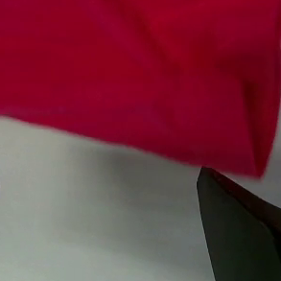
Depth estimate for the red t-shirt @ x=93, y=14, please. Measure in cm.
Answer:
Depth: 18.6 cm.
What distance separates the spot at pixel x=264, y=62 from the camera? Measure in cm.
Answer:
Approximately 17.2 cm.
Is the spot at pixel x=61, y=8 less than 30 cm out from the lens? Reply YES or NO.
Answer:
YES
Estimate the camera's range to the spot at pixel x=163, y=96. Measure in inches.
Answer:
The camera is 7.5 in from the spot at pixel x=163, y=96.
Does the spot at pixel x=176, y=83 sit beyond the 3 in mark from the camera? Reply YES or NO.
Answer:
YES
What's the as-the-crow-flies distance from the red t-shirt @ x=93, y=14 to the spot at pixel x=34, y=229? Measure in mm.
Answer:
approx 146 mm
